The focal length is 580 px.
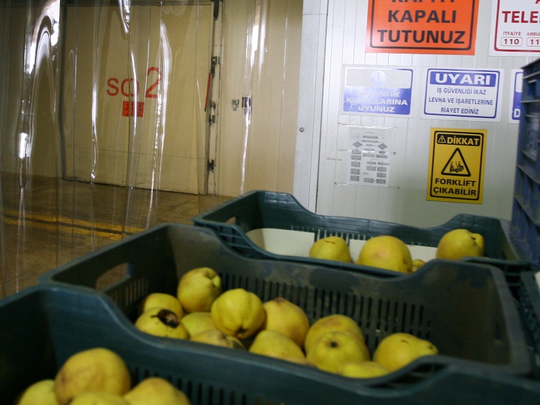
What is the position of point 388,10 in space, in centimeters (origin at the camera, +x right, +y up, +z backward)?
(44, 73, -221)

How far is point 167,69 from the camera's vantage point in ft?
9.21

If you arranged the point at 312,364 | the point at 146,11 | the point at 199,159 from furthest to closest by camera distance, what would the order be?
1. the point at 199,159
2. the point at 146,11
3. the point at 312,364

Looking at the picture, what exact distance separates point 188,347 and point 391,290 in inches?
19.5

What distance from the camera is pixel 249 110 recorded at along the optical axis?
8.43 ft

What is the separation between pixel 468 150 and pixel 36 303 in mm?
1709

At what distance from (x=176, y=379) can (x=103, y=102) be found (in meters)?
3.99

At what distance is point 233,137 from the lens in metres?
5.44

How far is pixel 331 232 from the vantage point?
5.53 ft

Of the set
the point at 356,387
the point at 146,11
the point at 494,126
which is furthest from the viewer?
the point at 146,11

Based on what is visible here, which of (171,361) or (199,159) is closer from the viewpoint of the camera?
(171,361)

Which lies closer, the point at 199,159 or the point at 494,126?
the point at 494,126

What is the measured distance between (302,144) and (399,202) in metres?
0.43

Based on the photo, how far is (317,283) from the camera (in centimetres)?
129

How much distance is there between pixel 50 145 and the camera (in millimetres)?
3629

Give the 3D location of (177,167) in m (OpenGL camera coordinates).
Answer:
(-0.92, 0.35, -5.57)

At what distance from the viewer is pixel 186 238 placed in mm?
1409

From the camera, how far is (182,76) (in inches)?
119

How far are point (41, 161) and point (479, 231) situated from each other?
9.52ft

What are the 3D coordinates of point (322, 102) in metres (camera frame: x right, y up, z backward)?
(0.20, 0.40, -2.32)

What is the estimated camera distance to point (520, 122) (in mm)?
1581

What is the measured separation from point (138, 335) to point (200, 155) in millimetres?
4547

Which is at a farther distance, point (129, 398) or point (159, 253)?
point (159, 253)
